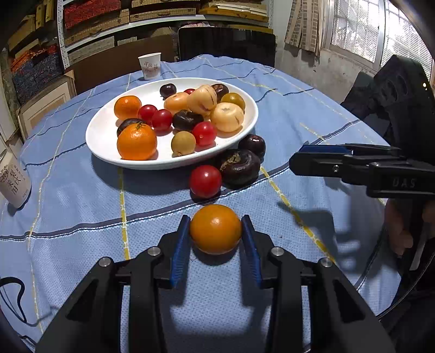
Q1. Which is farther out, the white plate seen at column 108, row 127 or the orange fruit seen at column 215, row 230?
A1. The white plate

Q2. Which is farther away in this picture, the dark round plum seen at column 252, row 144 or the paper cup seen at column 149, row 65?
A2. The paper cup

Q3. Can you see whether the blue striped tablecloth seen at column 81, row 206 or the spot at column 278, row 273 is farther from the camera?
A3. The blue striped tablecloth seen at column 81, row 206

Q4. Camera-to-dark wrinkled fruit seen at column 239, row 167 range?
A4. Approx. 16.1 cm

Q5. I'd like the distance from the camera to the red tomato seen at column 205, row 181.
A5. Approx. 14.4 cm

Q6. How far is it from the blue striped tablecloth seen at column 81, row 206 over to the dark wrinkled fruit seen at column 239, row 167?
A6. Approx. 18.2 cm

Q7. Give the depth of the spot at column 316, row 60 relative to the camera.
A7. Approx. 101.1 cm

